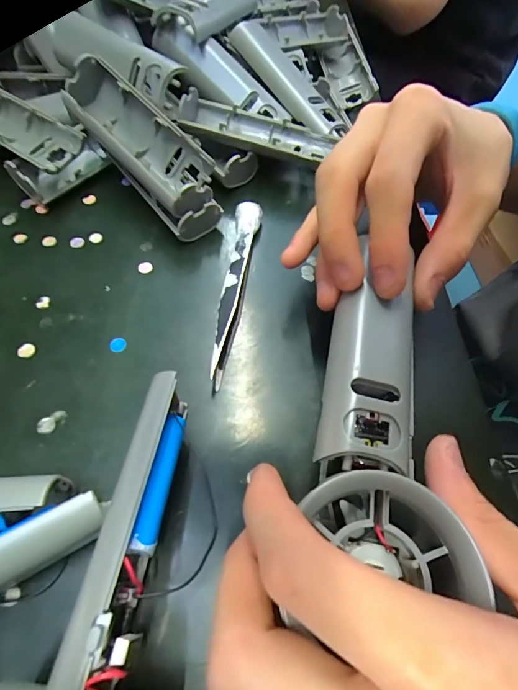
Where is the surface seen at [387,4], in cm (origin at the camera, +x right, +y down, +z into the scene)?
(14.9, -39.5, 41.9)

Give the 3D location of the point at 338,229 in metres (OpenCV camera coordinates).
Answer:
(0.032, -0.047, 0.147)

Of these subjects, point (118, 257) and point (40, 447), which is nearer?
point (40, 447)

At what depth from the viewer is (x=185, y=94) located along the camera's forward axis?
0.228 m

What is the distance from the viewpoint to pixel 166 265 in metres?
0.217

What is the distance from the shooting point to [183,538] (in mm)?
153

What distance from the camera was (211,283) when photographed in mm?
212

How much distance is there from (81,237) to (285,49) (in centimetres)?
22.2

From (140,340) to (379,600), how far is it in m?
0.159

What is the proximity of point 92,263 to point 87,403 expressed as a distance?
90 millimetres

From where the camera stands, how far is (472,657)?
6.9 centimetres

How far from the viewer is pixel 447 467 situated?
0.123 metres

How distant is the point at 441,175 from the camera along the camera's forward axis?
0.542ft

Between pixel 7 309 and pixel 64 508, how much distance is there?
0.127m

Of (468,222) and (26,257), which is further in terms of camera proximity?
(26,257)

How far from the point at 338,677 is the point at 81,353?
0.171m

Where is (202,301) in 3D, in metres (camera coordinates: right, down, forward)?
(-0.032, -0.025, 0.206)

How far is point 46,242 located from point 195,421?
5.88 inches

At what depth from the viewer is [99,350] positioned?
0.627 ft

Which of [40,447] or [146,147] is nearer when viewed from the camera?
[40,447]

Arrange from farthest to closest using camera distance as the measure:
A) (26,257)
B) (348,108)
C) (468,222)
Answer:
1. (348,108)
2. (26,257)
3. (468,222)

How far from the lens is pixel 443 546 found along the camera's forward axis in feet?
0.358

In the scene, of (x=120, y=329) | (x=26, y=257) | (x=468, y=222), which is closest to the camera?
(x=468, y=222)
